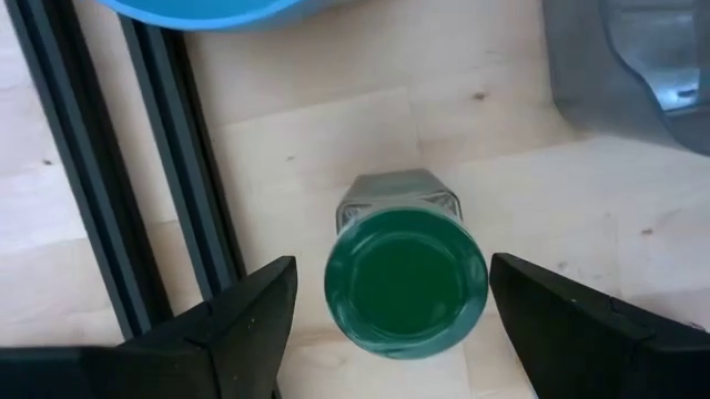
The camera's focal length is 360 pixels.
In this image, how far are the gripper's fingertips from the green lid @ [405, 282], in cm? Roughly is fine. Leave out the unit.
2
